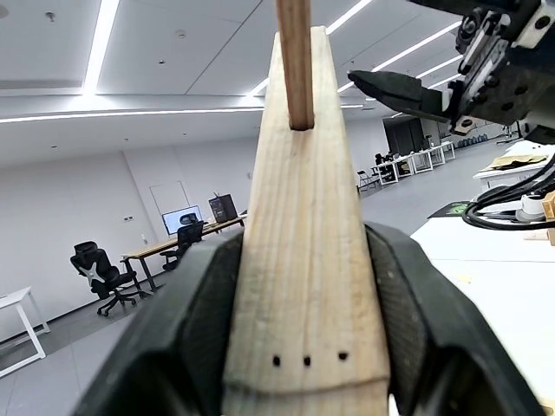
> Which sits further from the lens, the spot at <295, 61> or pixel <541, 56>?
pixel <541, 56>
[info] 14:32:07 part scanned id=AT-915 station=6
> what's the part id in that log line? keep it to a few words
AT-915
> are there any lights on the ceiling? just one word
yes
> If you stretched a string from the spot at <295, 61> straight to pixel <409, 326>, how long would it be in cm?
roughly 9.0 centimeters
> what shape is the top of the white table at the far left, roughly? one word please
rectangular
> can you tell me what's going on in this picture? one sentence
a gripper is holding a pale wooden board with a darker wooden piece at its upper end, in a big white office-like room with desks, chairs and another robot gripper at the right.
